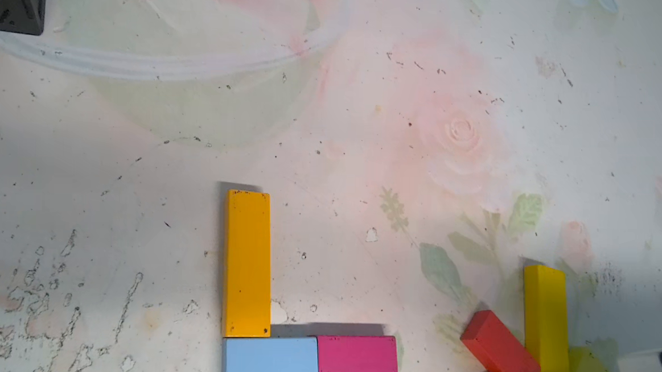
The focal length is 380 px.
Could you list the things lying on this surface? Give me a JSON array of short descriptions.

["amber-yellow block", "light blue block", "magenta block", "red block", "yellow block", "partly visible olive-yellow object", "partly visible dark grey object", "partly visible whitish object"]

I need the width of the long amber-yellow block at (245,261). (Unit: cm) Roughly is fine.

To grasp the long amber-yellow block at (245,261), the gripper must open about 3 cm.

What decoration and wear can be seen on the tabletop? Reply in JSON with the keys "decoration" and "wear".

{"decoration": "faded pink flowers and green leaves", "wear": "dark specks, scratches and chipped patches"}

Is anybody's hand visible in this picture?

No, none is visible.

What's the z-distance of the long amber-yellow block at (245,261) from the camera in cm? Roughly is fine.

The camera's distance to the long amber-yellow block at (245,261) comes out to 25 cm.

